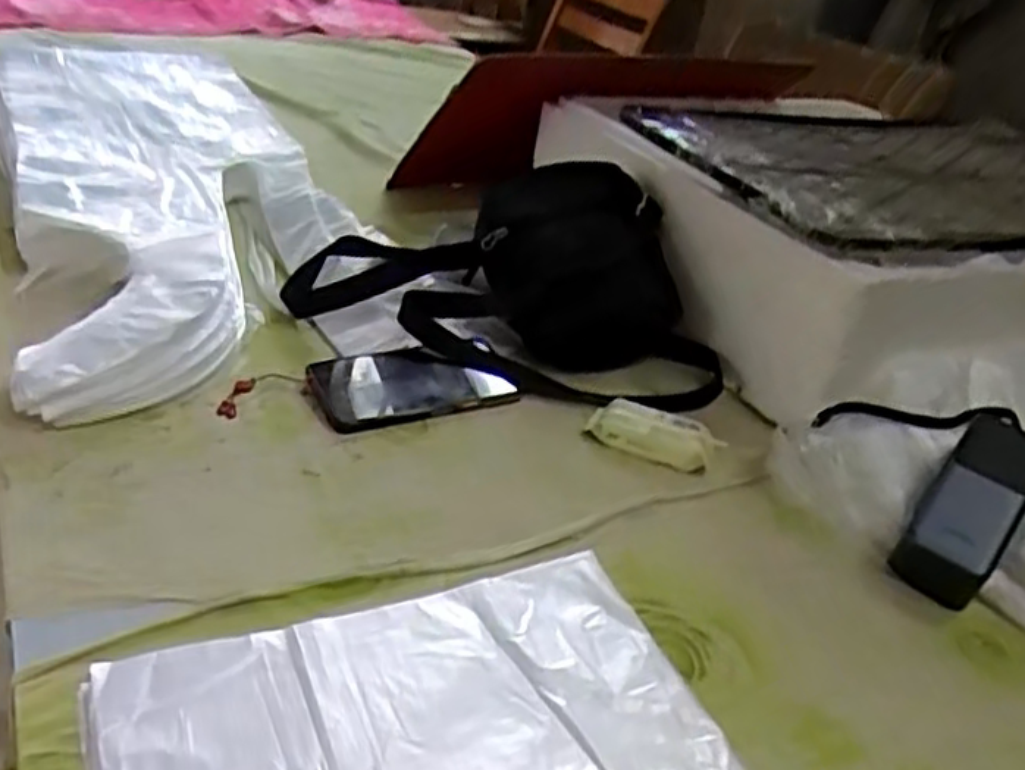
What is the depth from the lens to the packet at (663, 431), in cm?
71.9
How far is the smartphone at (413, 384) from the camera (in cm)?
75.4
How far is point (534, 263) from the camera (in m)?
0.758
